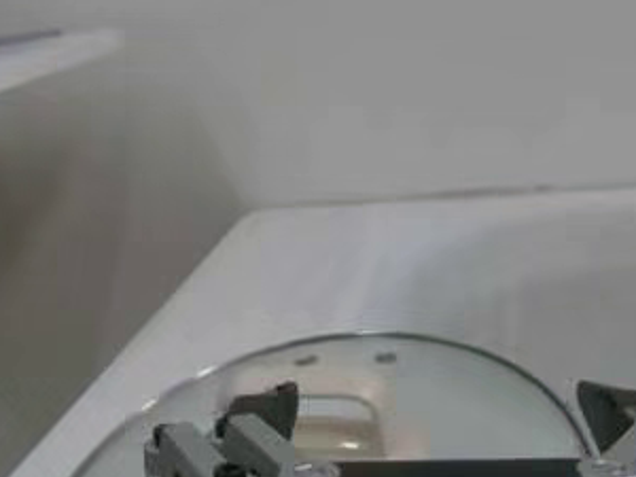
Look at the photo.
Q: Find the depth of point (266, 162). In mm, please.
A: 756
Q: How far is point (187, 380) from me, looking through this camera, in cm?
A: 49.1
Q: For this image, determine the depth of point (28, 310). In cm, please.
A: 91.8
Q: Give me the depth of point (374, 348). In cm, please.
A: 46.9
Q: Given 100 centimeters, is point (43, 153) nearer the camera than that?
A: yes
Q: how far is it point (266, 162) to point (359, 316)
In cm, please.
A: 28.2
